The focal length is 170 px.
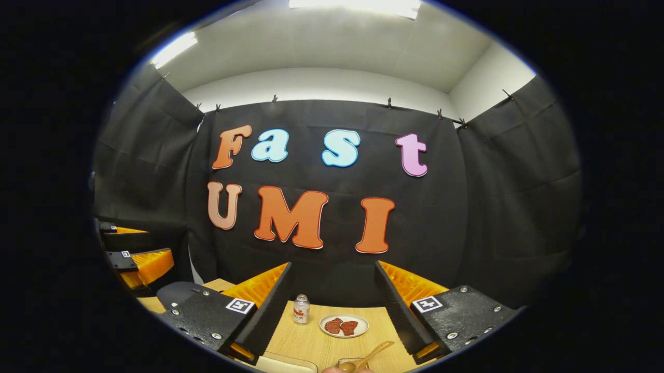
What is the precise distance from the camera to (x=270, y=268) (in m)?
0.727

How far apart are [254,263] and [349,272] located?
1.628ft

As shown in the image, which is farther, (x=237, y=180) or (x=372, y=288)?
(x=237, y=180)

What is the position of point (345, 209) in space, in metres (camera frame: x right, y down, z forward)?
(0.051, 0.102, 0.764)

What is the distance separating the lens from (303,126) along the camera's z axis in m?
0.870

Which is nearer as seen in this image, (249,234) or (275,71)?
(249,234)

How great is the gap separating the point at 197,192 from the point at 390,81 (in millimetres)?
2292

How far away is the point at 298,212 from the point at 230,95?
1.754 meters

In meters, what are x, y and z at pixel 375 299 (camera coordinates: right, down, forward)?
(0.214, 0.640, 0.660)

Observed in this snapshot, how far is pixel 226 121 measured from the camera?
2.962ft

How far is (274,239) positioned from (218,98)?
6.181 feet

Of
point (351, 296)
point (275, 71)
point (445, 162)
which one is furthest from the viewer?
point (275, 71)

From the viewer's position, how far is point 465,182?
0.752m

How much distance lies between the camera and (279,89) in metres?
1.402

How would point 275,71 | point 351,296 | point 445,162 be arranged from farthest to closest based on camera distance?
point 275,71, point 445,162, point 351,296

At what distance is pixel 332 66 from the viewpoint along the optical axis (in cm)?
157.4

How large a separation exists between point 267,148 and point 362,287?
963 millimetres

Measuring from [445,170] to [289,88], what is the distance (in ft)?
5.501

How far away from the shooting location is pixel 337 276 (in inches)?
27.65

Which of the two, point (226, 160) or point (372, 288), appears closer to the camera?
point (372, 288)

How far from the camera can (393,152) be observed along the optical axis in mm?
811

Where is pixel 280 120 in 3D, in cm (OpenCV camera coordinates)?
(-32.1, -46.8, 87.7)

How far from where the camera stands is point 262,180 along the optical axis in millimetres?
810
